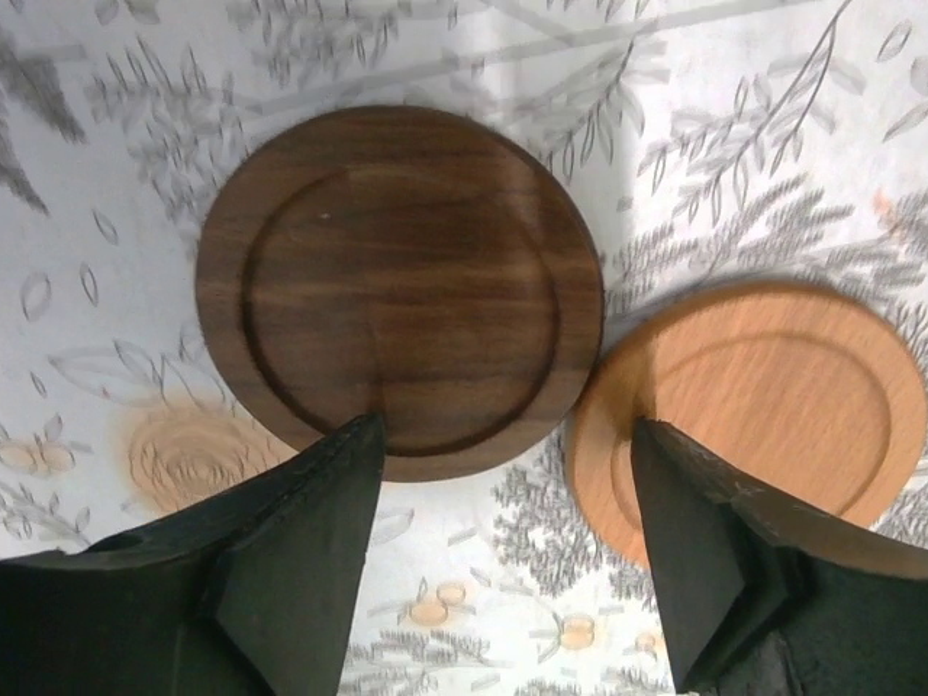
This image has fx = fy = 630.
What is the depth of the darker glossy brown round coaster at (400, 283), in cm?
13.9
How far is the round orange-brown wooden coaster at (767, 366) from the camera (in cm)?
15.1
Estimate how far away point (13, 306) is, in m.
0.141
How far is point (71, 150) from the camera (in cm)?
12.6
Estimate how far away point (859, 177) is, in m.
0.131
